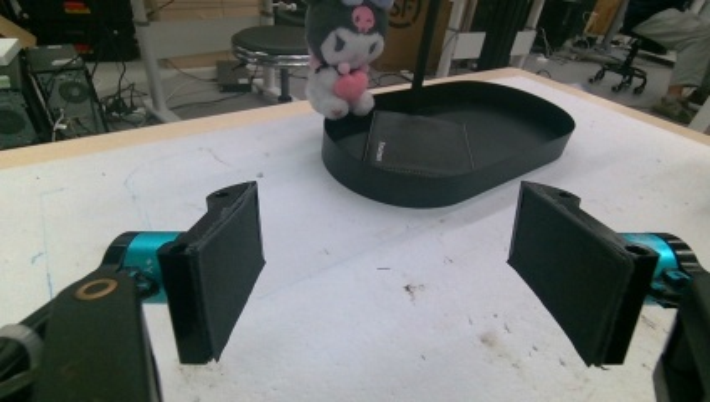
Measured in 3D, the distance from the wallet at pixel (x=419, y=143) to point (x=91, y=293) is 30.6 centimeters.
Measured in 3D, the distance from point (x=411, y=295) to point (x=223, y=92) is 204.5 centimeters.
Measured in 3D, the distance from point (x=133, y=77) to point (x=625, y=193) is 236.9 centimeters.
Measured in 3D, the distance from point (x=402, y=253) to point (x=411, y=54) is 270.9 centimeters.
The distance between the lens and the wallet at pixel (x=419, y=143) is 34.0 centimeters.
Measured from the camera, point (x=625, y=193) is 33.9 centimeters away.
